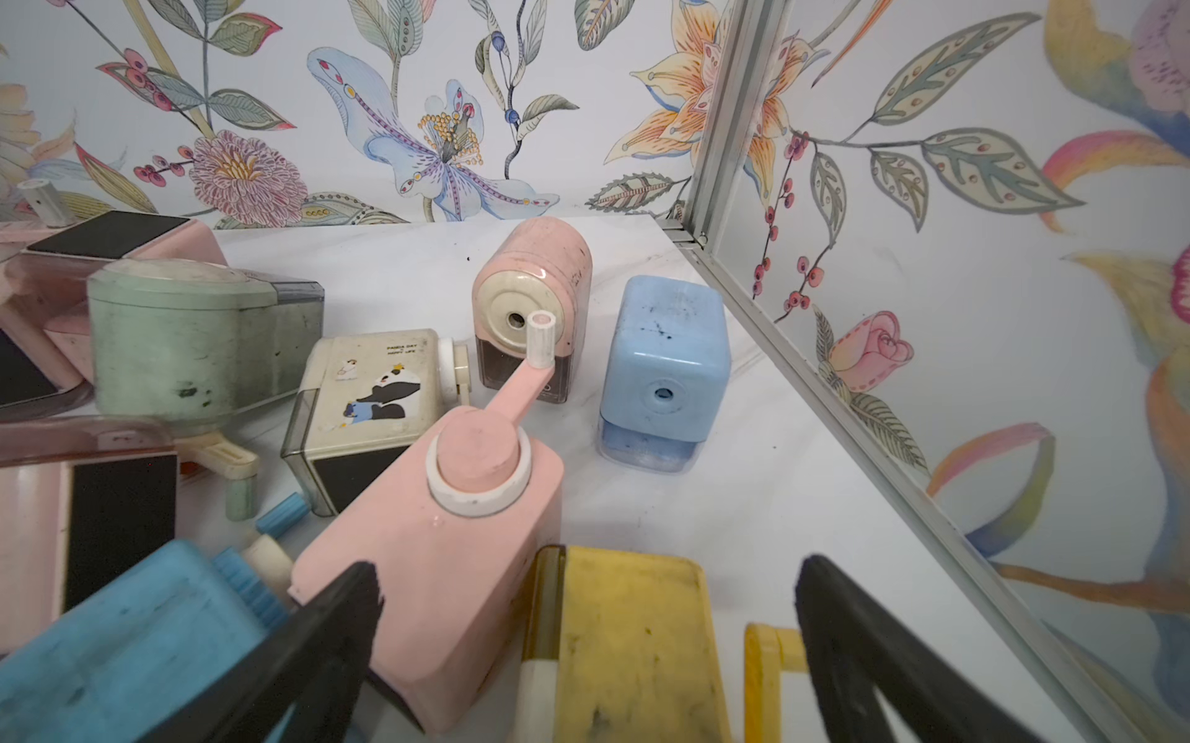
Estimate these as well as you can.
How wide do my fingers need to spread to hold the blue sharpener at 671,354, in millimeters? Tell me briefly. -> The real-world width of the blue sharpener at 671,354 is close to 50 millimeters.
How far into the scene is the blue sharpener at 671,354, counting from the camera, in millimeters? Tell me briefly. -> The z-distance from the camera to the blue sharpener at 671,354 is 172 millimeters.
